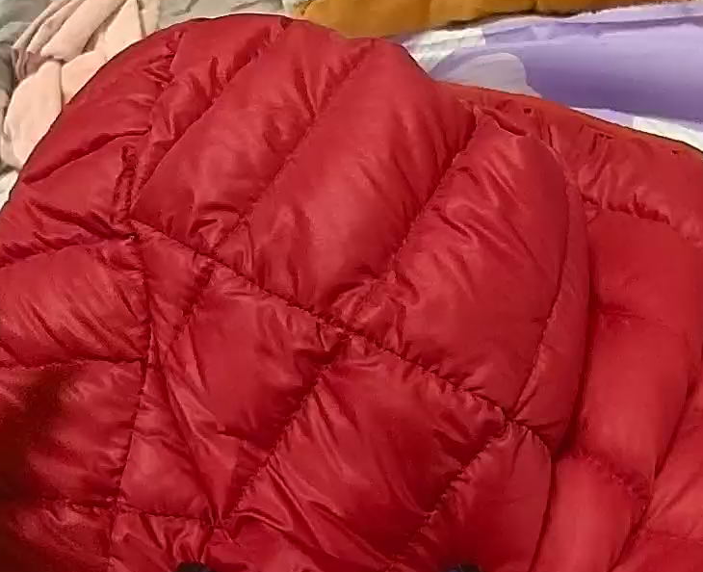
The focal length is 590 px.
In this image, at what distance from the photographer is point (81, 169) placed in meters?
0.14

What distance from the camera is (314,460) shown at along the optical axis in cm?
10.5

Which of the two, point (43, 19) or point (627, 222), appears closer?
point (627, 222)

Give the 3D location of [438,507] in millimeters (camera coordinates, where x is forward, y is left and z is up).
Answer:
(103, -16, -40)

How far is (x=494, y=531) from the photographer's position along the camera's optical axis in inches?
3.96

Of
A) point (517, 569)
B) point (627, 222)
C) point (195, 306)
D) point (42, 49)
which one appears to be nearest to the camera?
point (517, 569)

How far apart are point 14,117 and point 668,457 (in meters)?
0.68

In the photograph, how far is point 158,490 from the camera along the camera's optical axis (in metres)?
0.11

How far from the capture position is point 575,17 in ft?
1.21

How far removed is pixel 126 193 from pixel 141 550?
0.268ft

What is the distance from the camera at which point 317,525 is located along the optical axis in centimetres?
10.0

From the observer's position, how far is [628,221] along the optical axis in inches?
5.65

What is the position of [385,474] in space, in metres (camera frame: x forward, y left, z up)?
(0.102, -0.006, -0.033)

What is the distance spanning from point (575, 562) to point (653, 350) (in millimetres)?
51

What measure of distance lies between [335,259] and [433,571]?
6.1 cm

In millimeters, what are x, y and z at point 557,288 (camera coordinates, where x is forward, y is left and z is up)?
(117, -42, 1)

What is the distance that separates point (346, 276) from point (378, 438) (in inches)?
1.21

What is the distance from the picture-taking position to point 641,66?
13.49 inches

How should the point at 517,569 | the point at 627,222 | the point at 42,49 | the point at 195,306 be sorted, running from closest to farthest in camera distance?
the point at 517,569
the point at 195,306
the point at 627,222
the point at 42,49

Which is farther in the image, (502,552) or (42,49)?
(42,49)

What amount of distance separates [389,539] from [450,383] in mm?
31

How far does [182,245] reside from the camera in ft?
0.41

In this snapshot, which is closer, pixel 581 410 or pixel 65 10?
pixel 581 410
